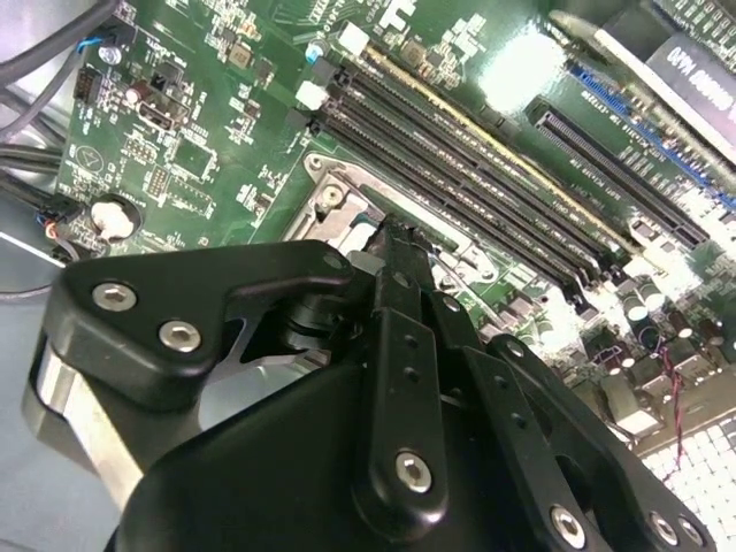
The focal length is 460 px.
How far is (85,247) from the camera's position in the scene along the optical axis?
23.1cm

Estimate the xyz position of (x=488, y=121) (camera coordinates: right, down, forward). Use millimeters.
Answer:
(47, -58, 173)

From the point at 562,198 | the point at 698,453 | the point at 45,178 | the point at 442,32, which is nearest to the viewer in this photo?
the point at 442,32

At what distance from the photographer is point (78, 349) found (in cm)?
6.6

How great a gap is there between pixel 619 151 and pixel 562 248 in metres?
0.045

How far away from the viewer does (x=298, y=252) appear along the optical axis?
0.107 metres

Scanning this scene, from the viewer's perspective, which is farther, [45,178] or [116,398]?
[45,178]

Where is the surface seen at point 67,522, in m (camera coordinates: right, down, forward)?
(-0.109, 0.091, 0.164)

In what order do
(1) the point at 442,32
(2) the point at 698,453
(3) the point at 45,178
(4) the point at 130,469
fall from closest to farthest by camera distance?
(4) the point at 130,469 → (1) the point at 442,32 → (2) the point at 698,453 → (3) the point at 45,178

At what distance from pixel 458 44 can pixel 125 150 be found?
14.4 centimetres

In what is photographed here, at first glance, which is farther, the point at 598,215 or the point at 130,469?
the point at 598,215

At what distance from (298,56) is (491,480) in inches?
6.04

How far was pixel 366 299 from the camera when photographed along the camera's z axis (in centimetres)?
11.4

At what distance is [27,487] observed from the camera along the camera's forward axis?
0.539ft

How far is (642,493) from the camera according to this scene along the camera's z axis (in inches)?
3.22

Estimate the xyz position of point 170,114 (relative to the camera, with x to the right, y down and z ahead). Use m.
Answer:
(-0.076, -0.062, 0.177)

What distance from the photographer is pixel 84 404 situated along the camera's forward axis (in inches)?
2.68

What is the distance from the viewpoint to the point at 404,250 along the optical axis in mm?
141

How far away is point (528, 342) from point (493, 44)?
140 mm

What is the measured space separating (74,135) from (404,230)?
15.2cm

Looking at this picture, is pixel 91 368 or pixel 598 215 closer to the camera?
pixel 91 368

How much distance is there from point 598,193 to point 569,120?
0.124 feet

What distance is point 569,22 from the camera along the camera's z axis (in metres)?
0.114
